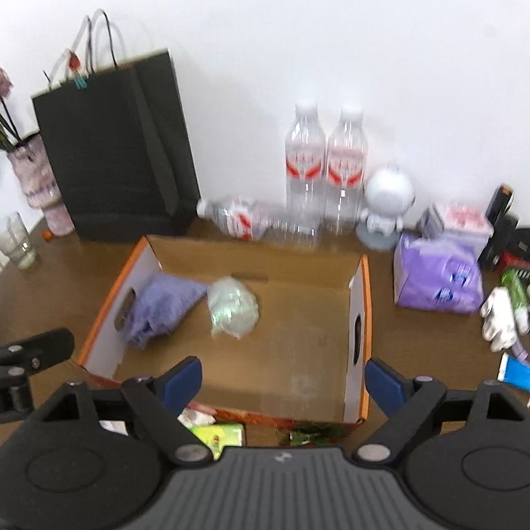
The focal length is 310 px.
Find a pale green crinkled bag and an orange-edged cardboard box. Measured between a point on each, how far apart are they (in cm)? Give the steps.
Pale green crinkled bag: pixel (232, 307), depth ≈ 38.2 cm
Orange-edged cardboard box: pixel (360, 288), depth ≈ 39.7 cm
Offset in the image plane ≈ 16.6 cm
Depth offset = 39.7 - 38.2 = 1.5 cm
Total distance = sqrt(offset in the image plane^2 + depth offset^2) = sqrt(16.6^2 + 1.5^2) = 16.7 cm
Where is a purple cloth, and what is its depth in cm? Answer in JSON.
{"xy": [162, 305], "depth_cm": 39.2}
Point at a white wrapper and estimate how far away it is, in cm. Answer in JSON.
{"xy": [193, 415], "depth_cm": 31.2}
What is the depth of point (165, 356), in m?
0.390
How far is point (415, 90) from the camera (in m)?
0.361
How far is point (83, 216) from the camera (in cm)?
50.3
